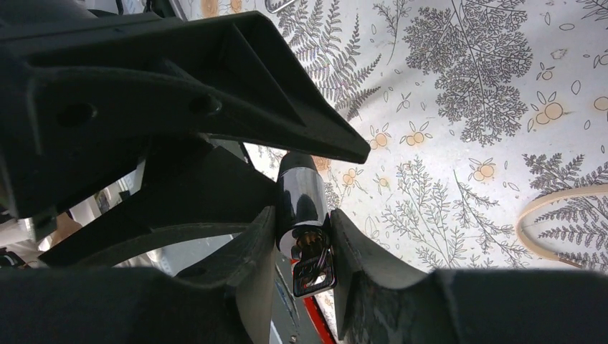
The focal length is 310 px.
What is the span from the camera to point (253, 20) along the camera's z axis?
132mm

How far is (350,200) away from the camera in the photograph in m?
0.344

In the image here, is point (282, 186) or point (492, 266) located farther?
point (492, 266)

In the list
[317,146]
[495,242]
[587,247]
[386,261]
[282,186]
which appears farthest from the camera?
[495,242]

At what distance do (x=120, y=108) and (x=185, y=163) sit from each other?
8.9 centimetres

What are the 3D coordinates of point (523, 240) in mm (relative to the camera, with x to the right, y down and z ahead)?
(165, 50, 234)

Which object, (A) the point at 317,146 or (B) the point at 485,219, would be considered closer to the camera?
(A) the point at 317,146

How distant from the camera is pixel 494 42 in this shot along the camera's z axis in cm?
22.1

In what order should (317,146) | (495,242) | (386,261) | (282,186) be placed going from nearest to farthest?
1. (386,261)
2. (317,146)
3. (282,186)
4. (495,242)

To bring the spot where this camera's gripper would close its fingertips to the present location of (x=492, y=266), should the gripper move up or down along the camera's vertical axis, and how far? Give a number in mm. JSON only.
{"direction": "down", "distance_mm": 60}

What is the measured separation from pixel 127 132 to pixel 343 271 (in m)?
0.071

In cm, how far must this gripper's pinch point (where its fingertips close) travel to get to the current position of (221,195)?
4.6

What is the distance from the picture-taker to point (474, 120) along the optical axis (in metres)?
0.243

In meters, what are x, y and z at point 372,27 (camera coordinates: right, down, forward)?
(0.058, -0.132, 0.275)

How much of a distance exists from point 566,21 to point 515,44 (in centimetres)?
2.8

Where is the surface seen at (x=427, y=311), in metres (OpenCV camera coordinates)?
(0.014, 0.016, 0.037)

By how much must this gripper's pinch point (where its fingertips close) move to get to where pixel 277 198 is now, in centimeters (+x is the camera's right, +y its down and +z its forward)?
(-1.4, -0.7, 0.1)

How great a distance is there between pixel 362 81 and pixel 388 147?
0.224 ft

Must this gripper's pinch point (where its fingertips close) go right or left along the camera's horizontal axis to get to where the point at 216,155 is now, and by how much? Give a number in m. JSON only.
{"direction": "left", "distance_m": 0.051}

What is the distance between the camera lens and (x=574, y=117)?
0.204m

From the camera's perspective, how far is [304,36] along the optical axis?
0.324 meters

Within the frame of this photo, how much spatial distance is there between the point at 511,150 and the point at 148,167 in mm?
246

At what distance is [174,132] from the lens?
9.6 cm

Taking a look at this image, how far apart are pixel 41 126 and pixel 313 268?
96 mm

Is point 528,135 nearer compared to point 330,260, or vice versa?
point 330,260

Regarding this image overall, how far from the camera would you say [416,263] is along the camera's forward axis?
312 mm

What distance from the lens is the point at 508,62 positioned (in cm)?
21.9
